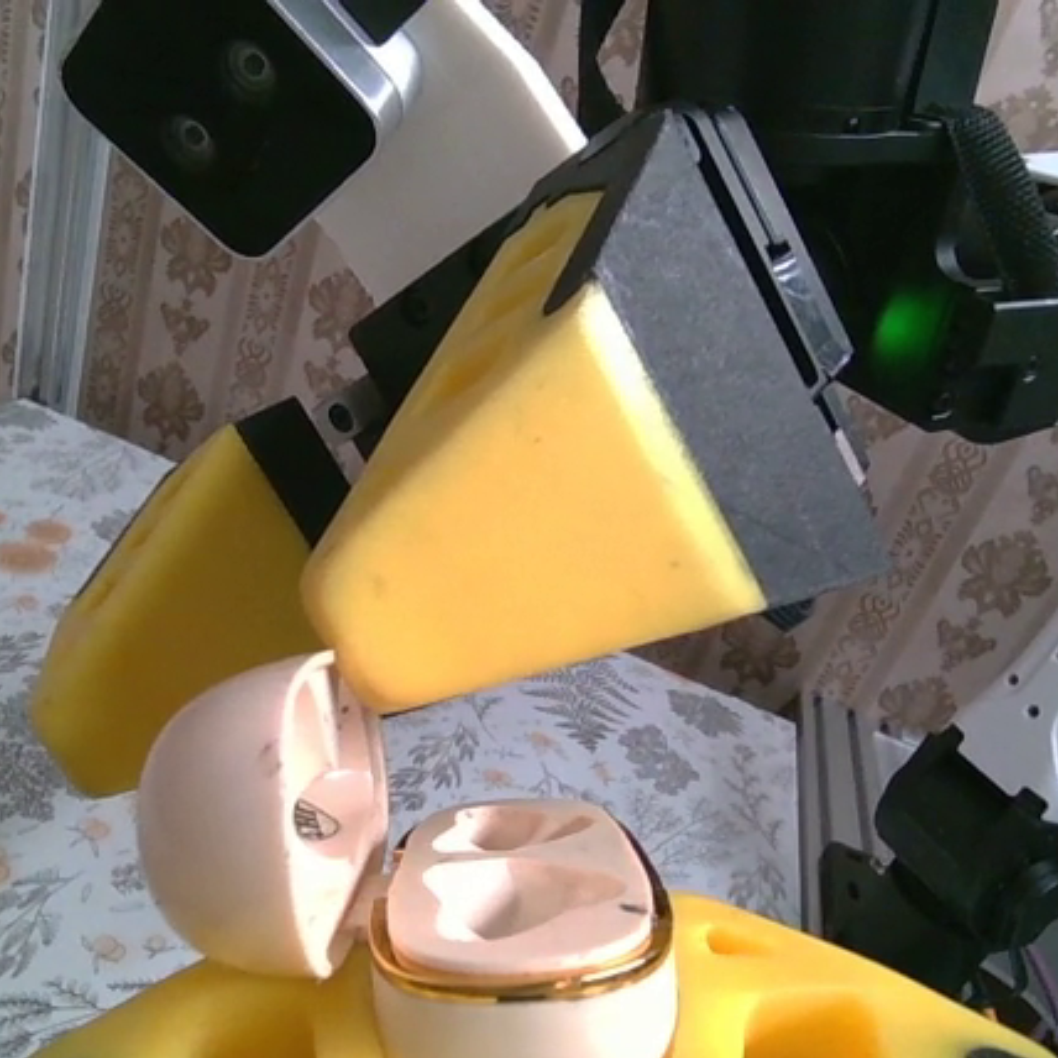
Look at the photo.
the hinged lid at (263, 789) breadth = 1.9 centimetres
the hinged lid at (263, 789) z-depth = 6.8 centimetres
